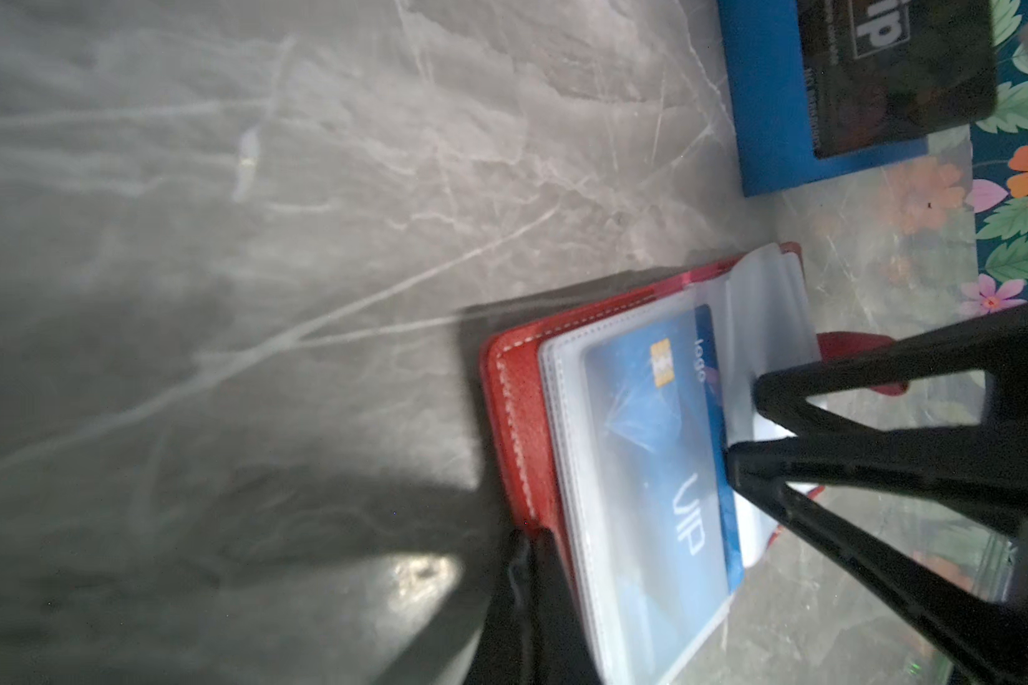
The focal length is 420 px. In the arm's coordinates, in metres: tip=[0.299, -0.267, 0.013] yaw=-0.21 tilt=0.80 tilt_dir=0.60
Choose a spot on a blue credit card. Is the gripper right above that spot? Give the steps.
Blue credit card: at (652, 374)
Where the gripper would land: (535, 544)
Offset right in the image ≈ 0.030 m
Offset up in the image ≈ 0.036 m
Image right, in the arm's axes = (cos(yaw), sin(yaw)) = (cos(-0.21), sin(-0.21)) = (0.978, -0.208)
Image up, in the arm's axes = (-sin(yaw), cos(yaw)) = (0.208, 0.978)
Move = offset right × image right + offset up × image up = 0.030 × (0.978, -0.208) + 0.036 × (0.208, 0.978) = (0.037, 0.029) m
Target = tip + move = (0.299, -0.267) + (0.037, 0.029) = (0.336, -0.238) m
Length of the move = √(0.037² + 0.029²) = 0.047 m
Lined up (within 0.02 m)? 0.047 ≥ 0.02, so no
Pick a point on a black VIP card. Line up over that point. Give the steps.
Black VIP card: at (893, 5)
Where the gripper would land: (535, 544)
Offset right in the image ≈ 0.108 m
Offset up in the image ≈ 0.146 m
Image right, in the arm's axes = (cos(yaw), sin(yaw)) = (cos(-0.21), sin(-0.21)) = (0.978, -0.208)
Image up, in the arm's axes = (-sin(yaw), cos(yaw)) = (0.208, 0.978)
Move = offset right × image right + offset up × image up = 0.108 × (0.978, -0.208) + 0.146 × (0.208, 0.978) = (0.136, 0.120) m
Target = tip + move = (0.299, -0.267) + (0.136, 0.120) = (0.435, -0.147) m
Length of the move = √(0.136² + 0.120²) = 0.181 m
Lined up before the move (within 0.02 m)? 0.181 ≥ 0.02, so no
